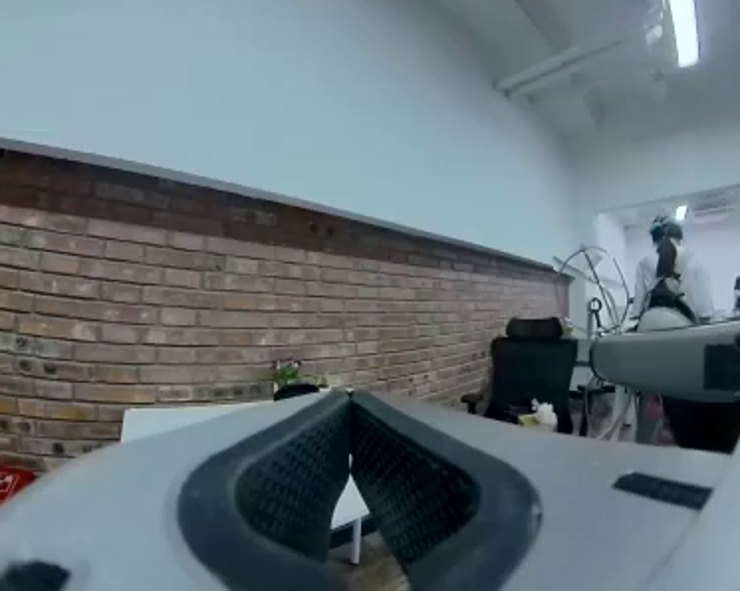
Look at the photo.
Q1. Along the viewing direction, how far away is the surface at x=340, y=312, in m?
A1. 1.183

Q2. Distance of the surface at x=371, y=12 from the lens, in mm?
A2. 1096

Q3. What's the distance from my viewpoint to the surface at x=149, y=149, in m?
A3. 0.604

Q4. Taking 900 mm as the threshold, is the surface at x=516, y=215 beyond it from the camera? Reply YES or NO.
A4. YES

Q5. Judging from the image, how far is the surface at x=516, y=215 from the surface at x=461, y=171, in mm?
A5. 710

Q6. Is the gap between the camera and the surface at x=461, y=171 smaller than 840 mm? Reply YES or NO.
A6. NO

